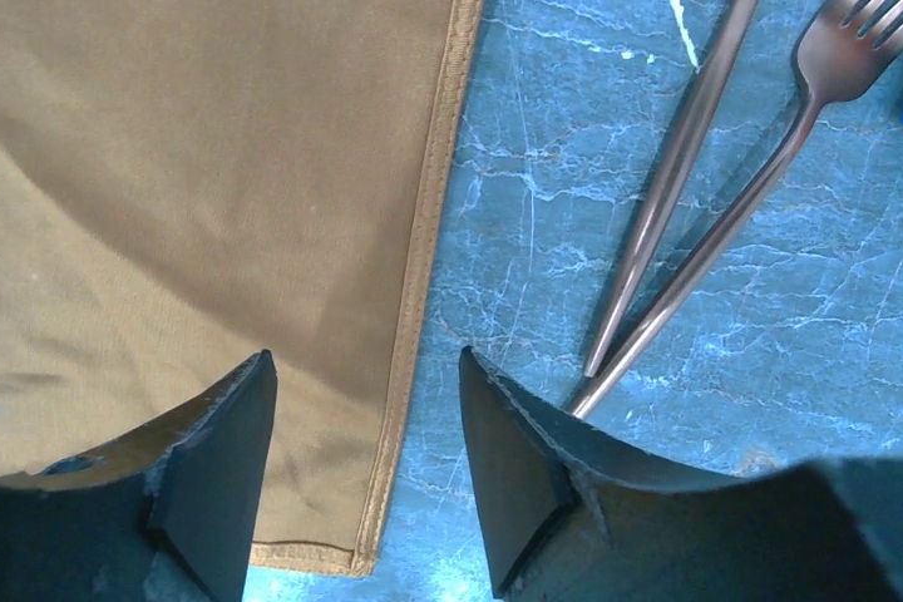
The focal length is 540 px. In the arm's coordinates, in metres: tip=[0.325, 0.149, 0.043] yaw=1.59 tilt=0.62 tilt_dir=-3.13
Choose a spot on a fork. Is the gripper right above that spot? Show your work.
Fork: pixel (853, 43)
Going straight down, the gripper lands at: (366, 325)
Error right in the picture ~ 0.139 m
Error up in the picture ~ 0.086 m
Picture right, in the arm's axes = (cos(yaw), sin(yaw)) = (cos(1.59), sin(1.59)) = (-0.019, 1.000)
Picture up, in the arm's axes = (-sin(yaw), cos(yaw)) = (-1.000, -0.019)
Move = error right * picture right + error up * picture up = 0.139 * (-0.019, 1.000) + 0.086 * (-1.000, -0.019) = (-0.089, 0.137) m
Goal = tip + move = (0.325, 0.149) + (-0.089, 0.137) = (0.236, 0.286) m
Distance to move = sqrt((-0.089)**2 + 0.137**2) = 0.163 m
Lined up (within 0.02 m)? 0.163 >= 0.02, so no
